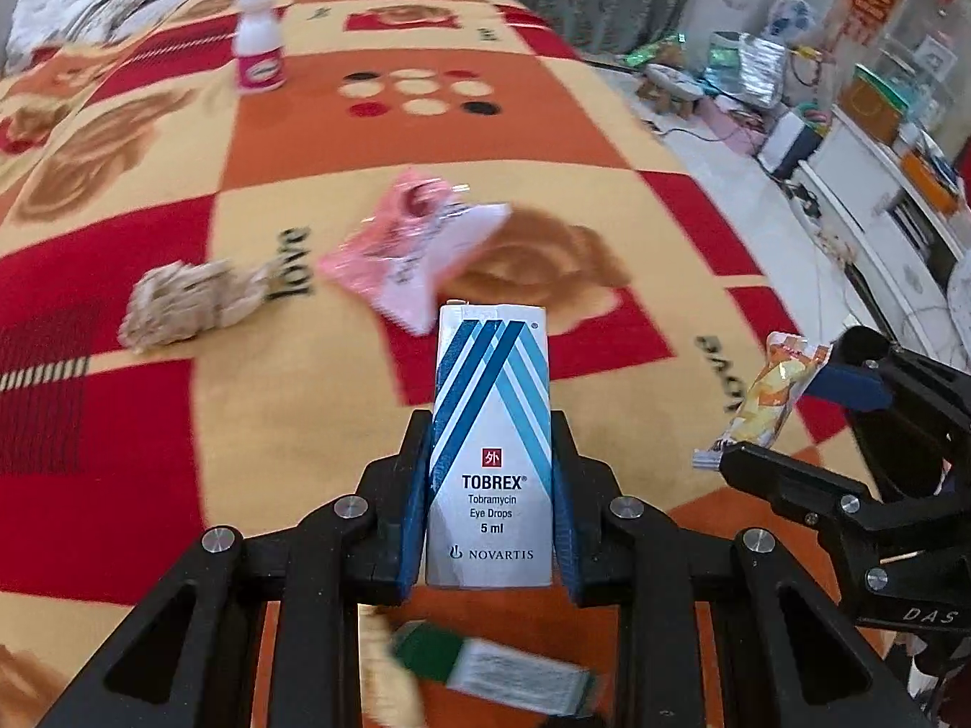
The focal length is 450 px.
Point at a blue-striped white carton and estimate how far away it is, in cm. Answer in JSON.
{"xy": [490, 464], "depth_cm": 9.4}
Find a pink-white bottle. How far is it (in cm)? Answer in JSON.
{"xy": [258, 45], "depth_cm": 31.1}
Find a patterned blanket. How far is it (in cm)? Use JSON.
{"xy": [650, 282], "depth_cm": 27.8}
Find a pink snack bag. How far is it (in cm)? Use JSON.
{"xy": [418, 237], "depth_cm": 22.0}
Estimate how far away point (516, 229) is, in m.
0.282
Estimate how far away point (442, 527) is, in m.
0.089
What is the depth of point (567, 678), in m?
0.120
